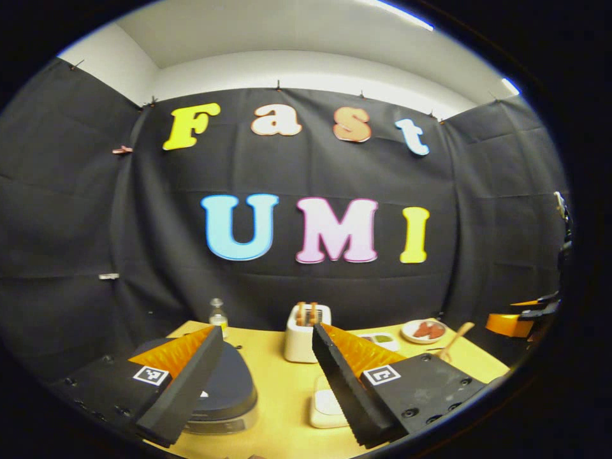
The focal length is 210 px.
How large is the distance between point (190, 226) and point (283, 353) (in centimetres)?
72.2

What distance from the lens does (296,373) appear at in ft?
1.530

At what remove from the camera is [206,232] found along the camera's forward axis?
0.820m

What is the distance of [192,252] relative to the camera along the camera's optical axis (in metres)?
0.802

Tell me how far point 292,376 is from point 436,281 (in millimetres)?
882

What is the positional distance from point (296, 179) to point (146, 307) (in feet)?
3.407

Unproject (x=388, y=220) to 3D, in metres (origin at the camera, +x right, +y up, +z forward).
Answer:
(0.387, 0.046, 0.897)

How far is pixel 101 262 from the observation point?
571 millimetres

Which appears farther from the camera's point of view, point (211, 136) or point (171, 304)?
point (211, 136)

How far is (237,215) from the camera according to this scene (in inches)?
33.05

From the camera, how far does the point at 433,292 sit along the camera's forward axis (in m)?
0.899

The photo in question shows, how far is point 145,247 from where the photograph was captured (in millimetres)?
767

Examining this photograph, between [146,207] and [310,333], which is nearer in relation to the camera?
[310,333]

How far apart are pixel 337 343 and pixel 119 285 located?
3.622ft

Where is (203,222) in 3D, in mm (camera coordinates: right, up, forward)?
(-452, 40, 824)

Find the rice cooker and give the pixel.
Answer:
[229, 389]

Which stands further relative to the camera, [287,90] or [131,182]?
[287,90]

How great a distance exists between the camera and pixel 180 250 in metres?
0.785
